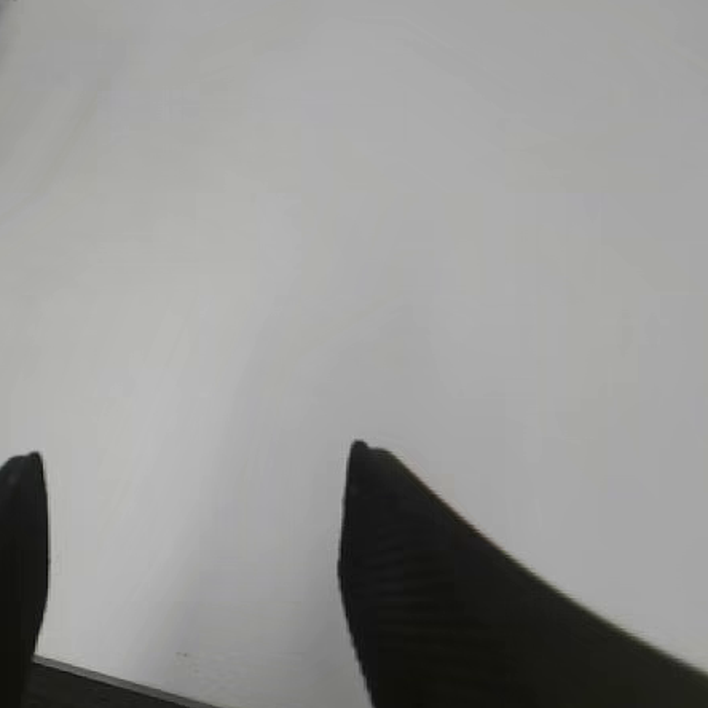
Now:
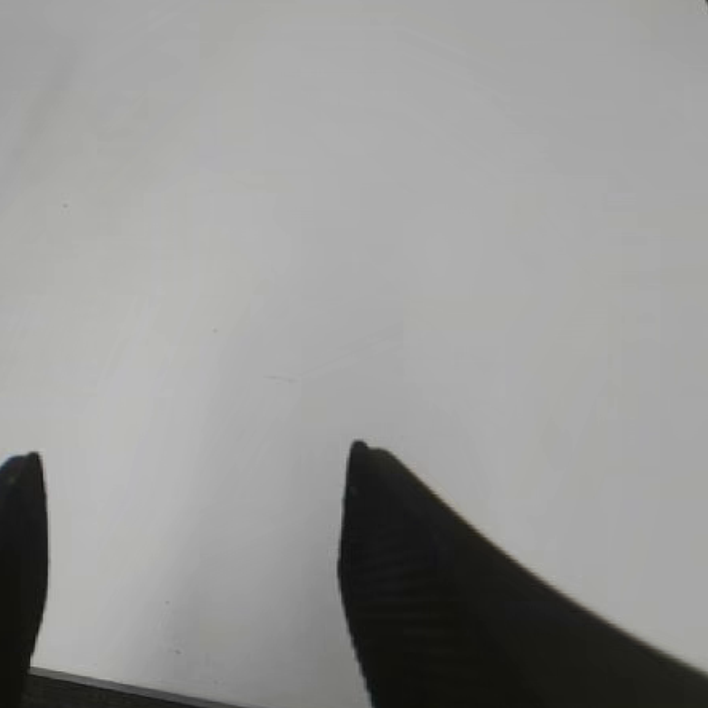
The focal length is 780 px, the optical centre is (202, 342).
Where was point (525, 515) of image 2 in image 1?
[542, 546]
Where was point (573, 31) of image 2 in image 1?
[624, 59]
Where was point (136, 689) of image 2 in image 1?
[138, 687]
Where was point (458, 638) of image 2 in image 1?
on the gripper
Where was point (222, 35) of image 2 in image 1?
[269, 42]
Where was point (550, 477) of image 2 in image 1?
[571, 509]
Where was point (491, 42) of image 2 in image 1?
[541, 65]
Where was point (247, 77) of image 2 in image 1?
[292, 85]
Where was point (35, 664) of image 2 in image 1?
[40, 654]
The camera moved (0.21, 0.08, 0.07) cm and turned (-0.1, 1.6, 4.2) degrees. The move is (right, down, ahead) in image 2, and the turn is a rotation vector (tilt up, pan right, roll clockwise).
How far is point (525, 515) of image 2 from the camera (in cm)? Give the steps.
In image 1: (542, 546)
Lens distortion: small
Without the rotation = (542, 546) rotated by (0.1, -1.6, -4.2) degrees = (530, 518)
Parallax in x = 530 - 525 = 5 px, too small to triangulate
Depth by eye ~ 36.3 cm
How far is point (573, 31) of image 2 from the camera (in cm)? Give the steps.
In image 1: (624, 59)
Lens distortion: small
Without the rotation = (624, 59) rotated by (0.1, -1.6, -4.2) degrees = (575, 33)
Parallax in x = 575 - 573 = 2 px, too small to triangulate
Depth by eye ~ 57.2 cm
